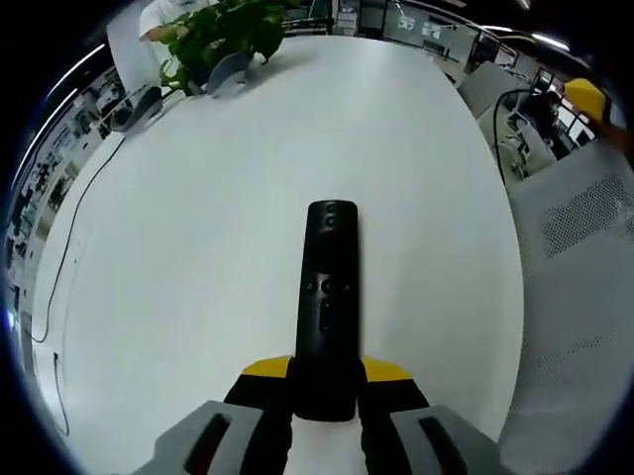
Jaw opening for the long black remote control at [324, 368], in cm? Round it. Leave out the unit. 3
I'd like the distance from the camera to the long black remote control at [324, 368]. Measure in cm. Round it. Leave out the unit. 10
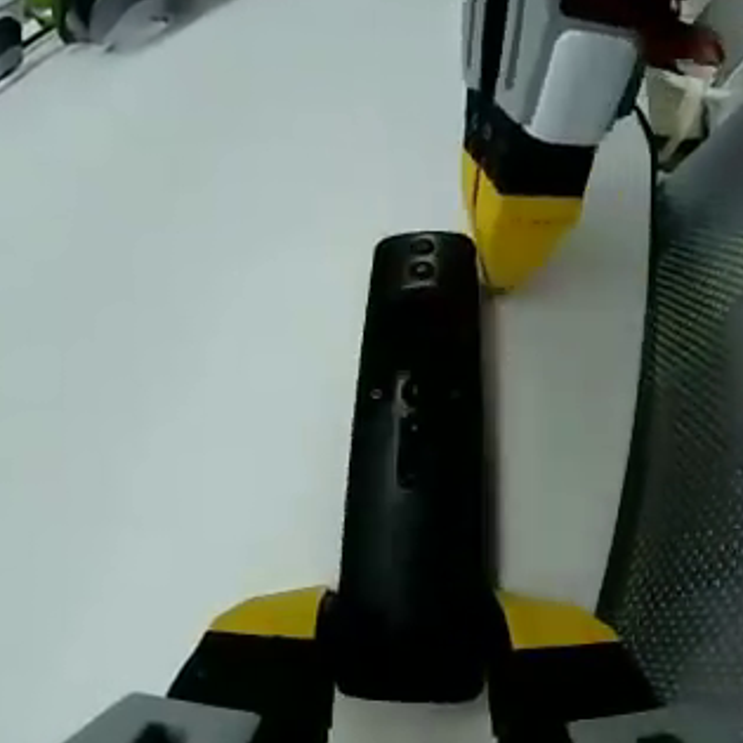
I'd like the distance from the camera to the long black remote control at [416, 600]. Measure in cm. Round it. Leave out the unit. 10
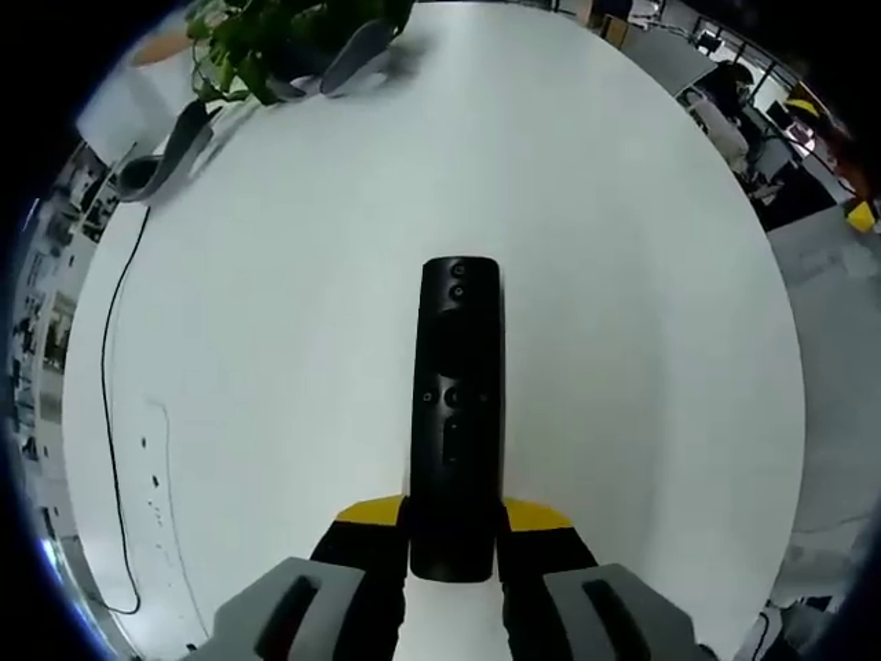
I'd like the distance from the camera to the long black remote control at [454, 506]. Measure in cm. Round it. Leave out the unit. 10
